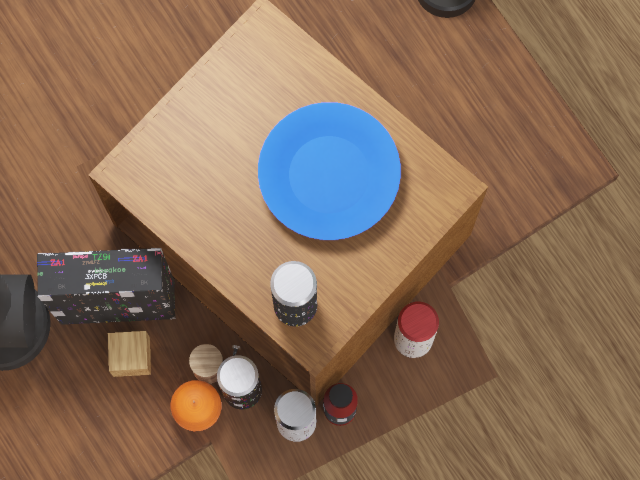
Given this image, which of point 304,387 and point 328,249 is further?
point 304,387

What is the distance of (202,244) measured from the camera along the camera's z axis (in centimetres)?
207.2

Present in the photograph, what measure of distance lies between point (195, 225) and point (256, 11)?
0.289m

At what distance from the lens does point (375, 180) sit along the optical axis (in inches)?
81.96

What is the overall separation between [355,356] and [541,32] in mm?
1281

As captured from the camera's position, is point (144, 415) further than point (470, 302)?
No

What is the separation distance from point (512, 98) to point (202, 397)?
61.0cm

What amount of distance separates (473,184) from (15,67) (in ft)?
2.345

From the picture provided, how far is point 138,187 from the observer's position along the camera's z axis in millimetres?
2089

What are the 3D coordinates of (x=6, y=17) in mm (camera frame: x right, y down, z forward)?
(-448, -318, 2412)

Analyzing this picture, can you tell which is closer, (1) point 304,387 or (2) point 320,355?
(2) point 320,355

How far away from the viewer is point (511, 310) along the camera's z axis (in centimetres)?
319.3

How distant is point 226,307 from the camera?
7.560ft

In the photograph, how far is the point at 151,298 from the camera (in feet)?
7.105

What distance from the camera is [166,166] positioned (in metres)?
2.095

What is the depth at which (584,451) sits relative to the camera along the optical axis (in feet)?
10.275

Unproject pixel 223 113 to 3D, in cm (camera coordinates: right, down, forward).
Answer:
(-12.1, -15.8, 211.0)
